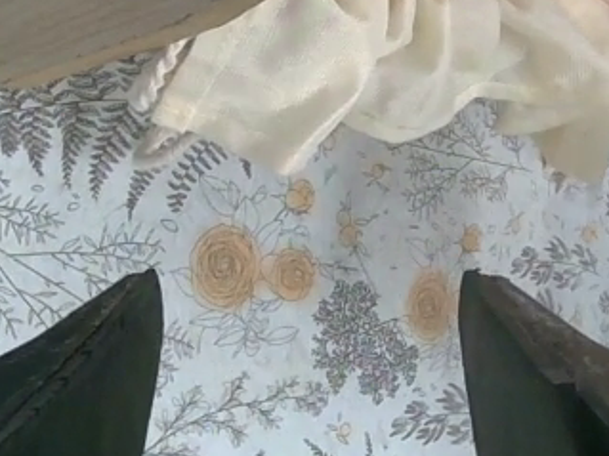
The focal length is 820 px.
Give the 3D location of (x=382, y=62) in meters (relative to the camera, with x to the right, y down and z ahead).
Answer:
(0.028, -0.060, 0.293)

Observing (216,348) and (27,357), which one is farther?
(216,348)

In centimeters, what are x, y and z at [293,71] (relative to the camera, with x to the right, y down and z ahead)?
(-0.4, -5.0, 25.8)

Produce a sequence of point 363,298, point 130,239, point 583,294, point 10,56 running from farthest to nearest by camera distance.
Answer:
1. point 583,294
2. point 363,298
3. point 130,239
4. point 10,56

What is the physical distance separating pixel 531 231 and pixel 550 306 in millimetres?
55

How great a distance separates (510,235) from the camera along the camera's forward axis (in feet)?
1.756

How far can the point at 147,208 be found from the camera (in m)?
0.362

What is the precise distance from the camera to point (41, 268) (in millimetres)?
331

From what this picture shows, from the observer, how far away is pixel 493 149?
523 mm

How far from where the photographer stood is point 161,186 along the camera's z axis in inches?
14.45

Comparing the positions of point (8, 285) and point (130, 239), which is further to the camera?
point (130, 239)

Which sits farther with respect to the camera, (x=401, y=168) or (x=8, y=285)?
(x=401, y=168)

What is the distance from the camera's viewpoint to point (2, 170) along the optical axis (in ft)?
1.053

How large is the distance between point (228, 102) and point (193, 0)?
6.0 cm

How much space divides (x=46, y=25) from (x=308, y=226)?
187 millimetres

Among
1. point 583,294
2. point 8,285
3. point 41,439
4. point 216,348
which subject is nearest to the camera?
point 41,439

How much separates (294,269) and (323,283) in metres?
0.021

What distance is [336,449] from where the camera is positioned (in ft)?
1.425

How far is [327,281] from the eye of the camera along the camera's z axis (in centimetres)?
43.0

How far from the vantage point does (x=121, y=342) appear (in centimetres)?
11.4

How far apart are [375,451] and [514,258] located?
0.165 metres

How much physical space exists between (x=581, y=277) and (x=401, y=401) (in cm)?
20.0

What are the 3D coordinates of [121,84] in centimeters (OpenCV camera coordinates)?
(-7.9, -6.2, 35.3)
